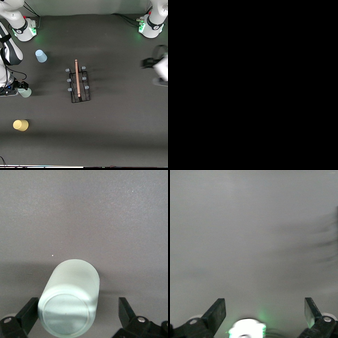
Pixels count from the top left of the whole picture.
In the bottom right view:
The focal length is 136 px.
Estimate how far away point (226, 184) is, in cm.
47.6
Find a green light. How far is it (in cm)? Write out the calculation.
Location: (247, 329)
Endpoints: (230, 328), (266, 328)
Size in pixels = 266 − 230 = 36 px
Physical size ≈ 19.5 cm
Distance from the camera = focal length × physical size ÷ size in pixels = 136 × 19.5 ÷ 36 = 73.7 cm
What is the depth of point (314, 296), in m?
0.71
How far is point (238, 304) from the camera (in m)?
0.69
